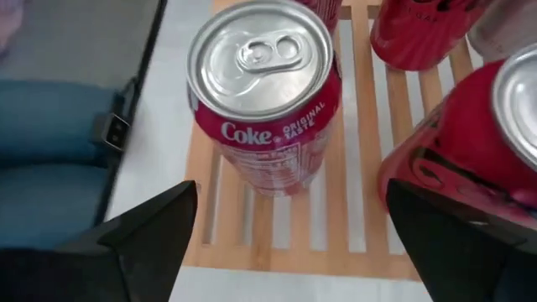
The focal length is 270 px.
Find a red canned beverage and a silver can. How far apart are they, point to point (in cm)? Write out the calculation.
Red canned beverage: pixel (265, 78), depth ≈ 9.3 cm
Silver can: pixel (502, 33), depth ≈ 20.1 cm
Offset across the image ≈ 18.6 cm
Depth offset = 20.1 - 9.3 = 10.8 cm
Straight-line distance = sqrt(offset across the image^2 + depth offset^2) = sqrt(18.6^2 + 10.8^2) = 21.5 cm
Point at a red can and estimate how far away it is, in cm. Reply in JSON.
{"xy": [465, 158], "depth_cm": 9.6}
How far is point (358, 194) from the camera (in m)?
0.202
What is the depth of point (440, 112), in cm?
11.2
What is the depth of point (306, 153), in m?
0.116
